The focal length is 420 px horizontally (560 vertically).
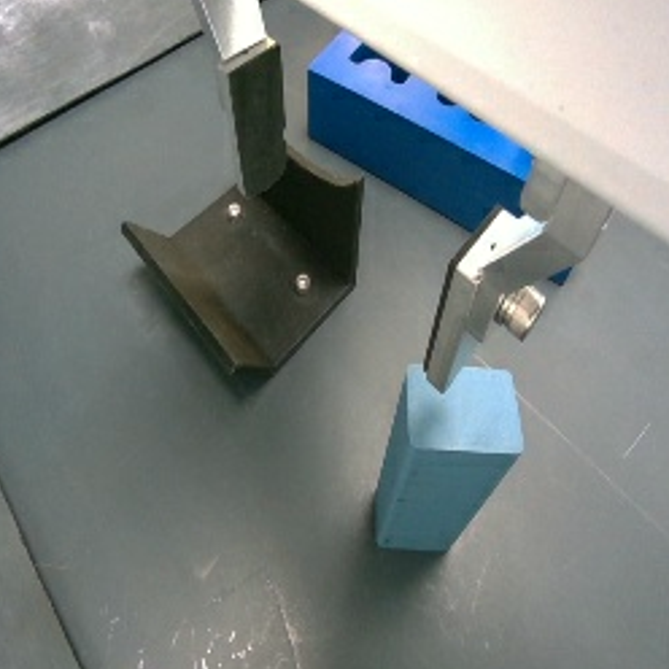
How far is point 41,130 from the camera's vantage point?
37.3cm

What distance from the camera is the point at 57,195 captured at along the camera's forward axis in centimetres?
33.8

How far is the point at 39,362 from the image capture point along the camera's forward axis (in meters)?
0.27

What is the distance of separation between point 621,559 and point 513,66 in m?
0.24

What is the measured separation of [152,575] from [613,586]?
244mm

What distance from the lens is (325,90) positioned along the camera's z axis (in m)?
0.34

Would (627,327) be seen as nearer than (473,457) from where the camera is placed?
No

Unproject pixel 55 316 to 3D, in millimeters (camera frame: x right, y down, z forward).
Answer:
(-195, -9, 286)

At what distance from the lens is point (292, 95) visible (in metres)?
0.40

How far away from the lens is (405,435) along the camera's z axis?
6.07 inches

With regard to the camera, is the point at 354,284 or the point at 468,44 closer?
the point at 468,44

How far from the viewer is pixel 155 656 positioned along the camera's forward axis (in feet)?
0.66

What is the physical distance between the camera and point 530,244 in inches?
3.59

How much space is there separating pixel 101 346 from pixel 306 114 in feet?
0.77

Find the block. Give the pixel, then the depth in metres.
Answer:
(443,457), 0.150 metres

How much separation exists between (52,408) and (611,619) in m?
0.33

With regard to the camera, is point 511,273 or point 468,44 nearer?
point 468,44

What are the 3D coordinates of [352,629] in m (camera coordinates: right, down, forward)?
(0.009, 0.112, 0.211)
